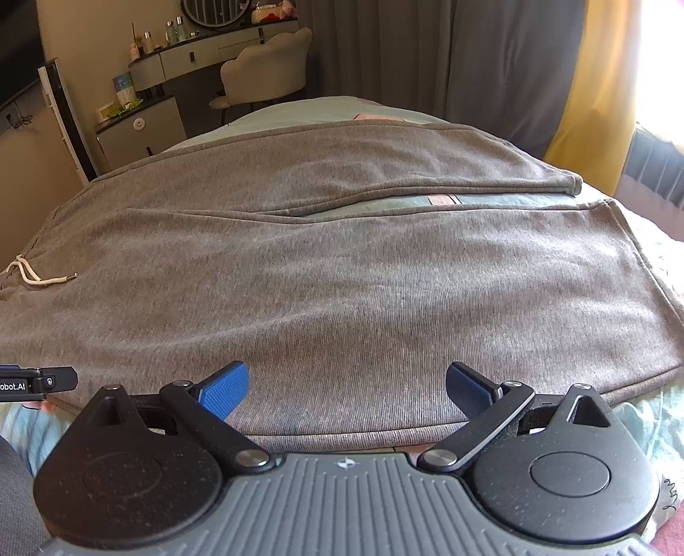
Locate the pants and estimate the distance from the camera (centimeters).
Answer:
(342, 299), 23.7 centimeters

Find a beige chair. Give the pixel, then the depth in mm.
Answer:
(265, 69), 1034 mm

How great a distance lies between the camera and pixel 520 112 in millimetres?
812

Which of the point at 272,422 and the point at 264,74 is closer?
the point at 272,422

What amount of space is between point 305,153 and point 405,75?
977mm

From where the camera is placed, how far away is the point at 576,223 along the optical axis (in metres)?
0.290

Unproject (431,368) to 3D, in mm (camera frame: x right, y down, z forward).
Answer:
(54, 52, 195)

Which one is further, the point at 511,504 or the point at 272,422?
the point at 272,422

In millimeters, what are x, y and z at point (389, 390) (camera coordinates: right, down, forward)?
(26, 64, 190)

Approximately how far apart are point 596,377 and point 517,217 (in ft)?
0.582

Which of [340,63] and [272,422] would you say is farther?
[340,63]

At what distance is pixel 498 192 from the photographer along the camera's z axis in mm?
327

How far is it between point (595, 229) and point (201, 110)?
1.562 metres

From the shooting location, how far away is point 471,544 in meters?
0.033

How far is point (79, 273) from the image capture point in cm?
27.0

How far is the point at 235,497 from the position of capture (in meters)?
0.044

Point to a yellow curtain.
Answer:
[599, 86]

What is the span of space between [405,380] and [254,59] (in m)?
1.515

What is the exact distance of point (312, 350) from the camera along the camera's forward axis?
20.9 cm

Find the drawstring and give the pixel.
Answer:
[38, 278]

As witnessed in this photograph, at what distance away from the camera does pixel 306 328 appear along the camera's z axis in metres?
0.217
